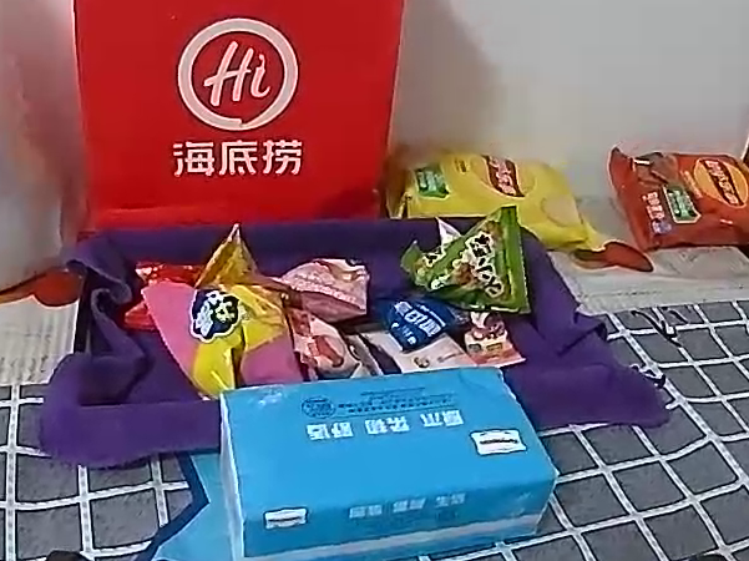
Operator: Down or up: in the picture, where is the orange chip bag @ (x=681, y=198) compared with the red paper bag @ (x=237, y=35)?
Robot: down
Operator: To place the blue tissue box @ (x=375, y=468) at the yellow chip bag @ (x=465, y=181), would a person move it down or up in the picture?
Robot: up
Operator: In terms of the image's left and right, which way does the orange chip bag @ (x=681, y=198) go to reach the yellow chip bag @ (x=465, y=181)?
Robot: left
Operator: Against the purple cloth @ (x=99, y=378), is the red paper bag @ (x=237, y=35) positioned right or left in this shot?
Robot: right
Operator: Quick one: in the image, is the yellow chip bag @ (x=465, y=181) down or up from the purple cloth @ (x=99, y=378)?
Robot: up
